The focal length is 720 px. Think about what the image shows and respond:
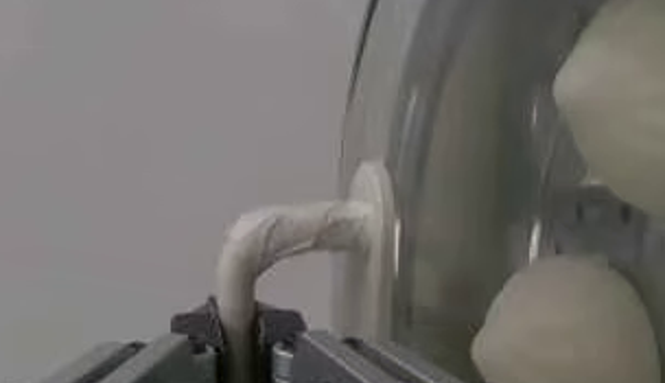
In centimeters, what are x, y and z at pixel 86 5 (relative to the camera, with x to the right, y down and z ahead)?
(-18.0, -13.6, 50.0)

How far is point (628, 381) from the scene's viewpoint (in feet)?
0.864

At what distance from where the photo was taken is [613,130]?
0.744ft

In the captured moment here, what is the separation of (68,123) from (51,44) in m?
0.059

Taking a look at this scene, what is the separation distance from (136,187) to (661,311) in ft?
1.168

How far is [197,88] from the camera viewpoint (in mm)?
523

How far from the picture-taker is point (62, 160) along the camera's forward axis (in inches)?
19.88

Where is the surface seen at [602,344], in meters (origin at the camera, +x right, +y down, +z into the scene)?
(0.088, 0.051, 0.265)

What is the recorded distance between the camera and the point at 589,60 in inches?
9.93

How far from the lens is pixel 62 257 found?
1.675 ft

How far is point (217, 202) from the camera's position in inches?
20.99

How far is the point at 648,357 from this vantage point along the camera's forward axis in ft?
0.879

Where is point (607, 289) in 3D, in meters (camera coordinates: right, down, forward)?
(0.094, 0.034, 0.278)

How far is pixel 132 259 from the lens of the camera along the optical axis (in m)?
0.522

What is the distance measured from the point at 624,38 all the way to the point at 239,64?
1.117 ft
